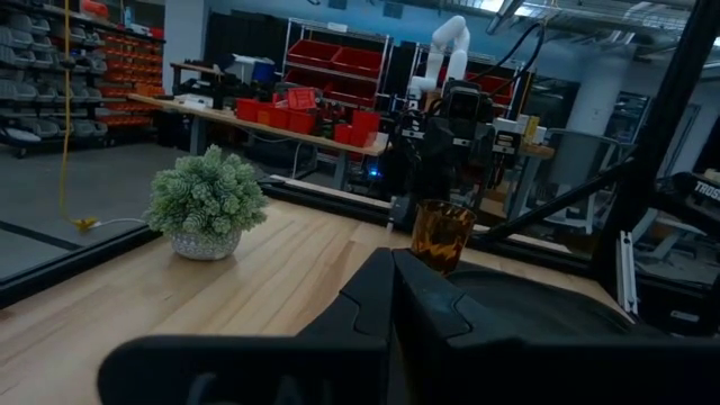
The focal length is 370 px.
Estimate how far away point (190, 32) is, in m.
4.68
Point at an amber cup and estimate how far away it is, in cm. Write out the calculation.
Location: (446, 219)
Edge pixels: (414, 227), (463, 245)
Span in pixels = sqrt((463 - 414)^2 + (245 - 227)^2) = 52 px
True span: about 7.8 cm
Depth = focal length * true span / span in pixels = 370 * 7.8 / 52 = 55.5 cm
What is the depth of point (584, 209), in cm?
238.9
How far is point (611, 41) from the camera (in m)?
4.30
